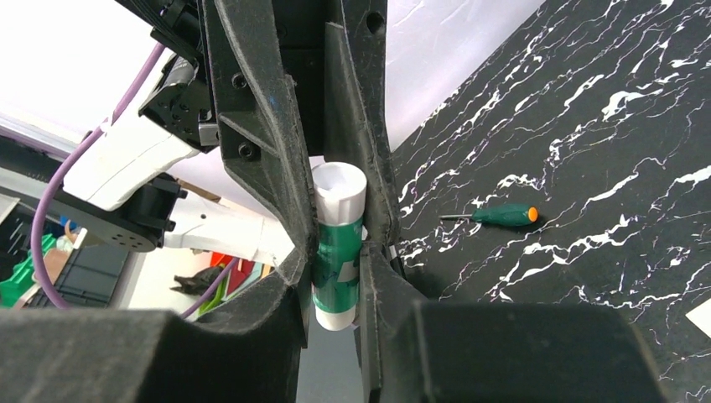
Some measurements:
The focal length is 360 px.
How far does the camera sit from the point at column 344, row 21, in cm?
13.0
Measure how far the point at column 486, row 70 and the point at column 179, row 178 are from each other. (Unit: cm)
62.5
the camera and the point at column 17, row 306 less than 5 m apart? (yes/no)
Yes
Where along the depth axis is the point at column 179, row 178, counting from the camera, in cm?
74.7
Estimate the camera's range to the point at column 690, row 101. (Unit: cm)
35.8
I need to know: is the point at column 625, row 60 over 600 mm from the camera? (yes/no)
No
